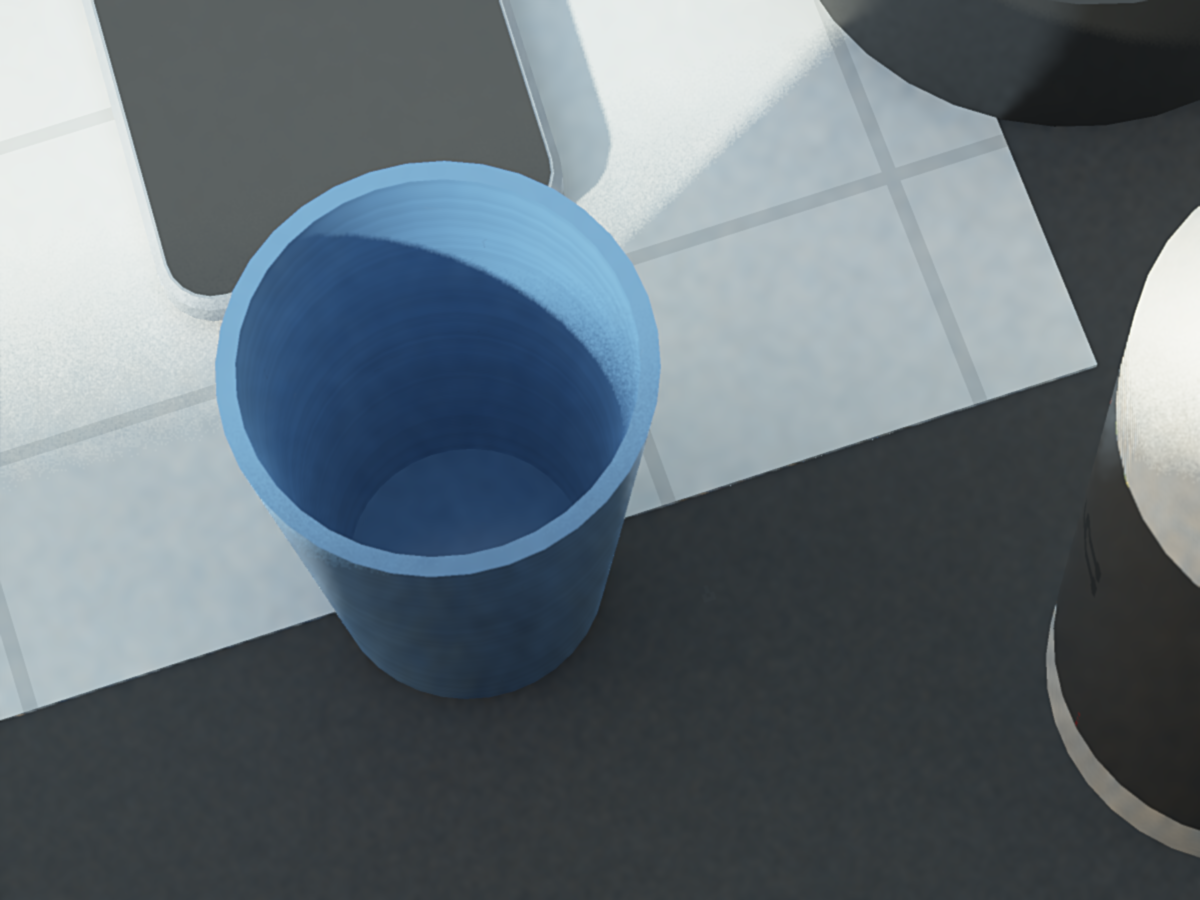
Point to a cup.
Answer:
(445,414)

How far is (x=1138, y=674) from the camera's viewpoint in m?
0.611

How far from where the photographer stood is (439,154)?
2.318ft

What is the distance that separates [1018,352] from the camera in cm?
70.0

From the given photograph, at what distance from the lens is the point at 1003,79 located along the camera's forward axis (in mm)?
701

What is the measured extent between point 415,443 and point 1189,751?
145 millimetres

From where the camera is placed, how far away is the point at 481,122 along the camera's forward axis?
70.8cm

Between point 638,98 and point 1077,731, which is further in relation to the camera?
point 638,98

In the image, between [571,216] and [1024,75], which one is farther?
[1024,75]

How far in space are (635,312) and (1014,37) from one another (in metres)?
0.116

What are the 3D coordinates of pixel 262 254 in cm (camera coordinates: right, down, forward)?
(-5.1, -2.9, 60.7)

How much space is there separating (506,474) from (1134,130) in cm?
12.9

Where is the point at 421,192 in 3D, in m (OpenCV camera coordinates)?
(-0.027, -0.039, 0.614)

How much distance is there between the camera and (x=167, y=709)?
68.2cm

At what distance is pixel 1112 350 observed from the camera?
0.701 m

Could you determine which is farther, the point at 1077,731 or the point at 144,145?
the point at 144,145

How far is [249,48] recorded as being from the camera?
71.4 centimetres

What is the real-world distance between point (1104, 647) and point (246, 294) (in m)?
0.141
